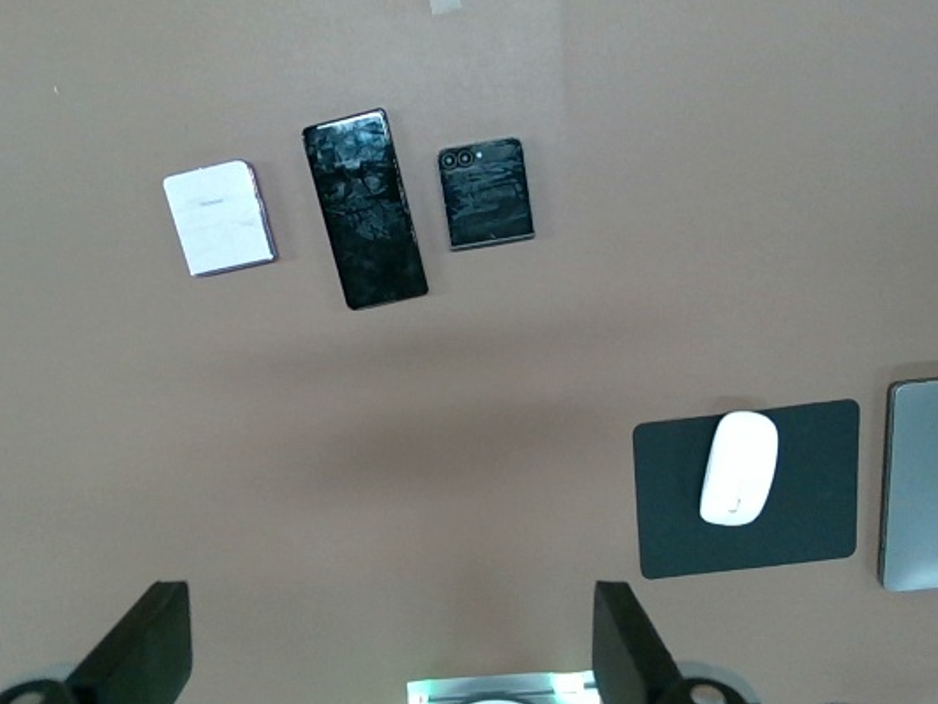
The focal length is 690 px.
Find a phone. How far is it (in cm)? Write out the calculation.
Location: (349, 150)
Opposite edges: (342, 119), (388, 302)
Apparent size = sqrt((388 - 342)**2 + (302 - 119)**2) = 189 px
Real size ~ 15.5 cm
Distance from the camera = focal length * real size / apparent size = 690 * 15.5 / 189 = 56.6 cm
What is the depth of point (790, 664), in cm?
69.0
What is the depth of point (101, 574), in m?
0.675
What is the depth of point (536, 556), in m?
0.663
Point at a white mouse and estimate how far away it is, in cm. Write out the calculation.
Location: (744, 445)
Opposite edges: (729, 525), (752, 411)
Apparent size = sqrt((752 - 729)**2 + (525 - 411)**2) = 116 px
Real size ~ 11.2 cm
Distance from the camera = focal length * real size / apparent size = 690 * 11.2 / 116 = 66.6 cm
